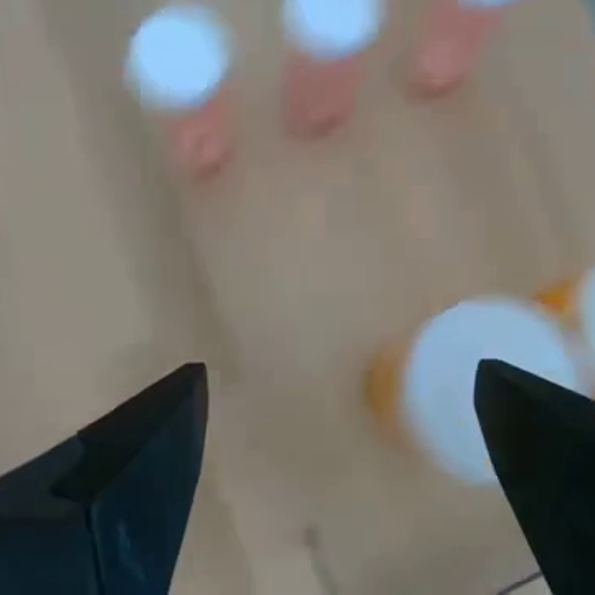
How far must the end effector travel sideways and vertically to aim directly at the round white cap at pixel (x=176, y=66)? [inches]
1.7 left / 2.4 up
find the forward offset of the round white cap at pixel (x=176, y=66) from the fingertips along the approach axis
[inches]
2.5
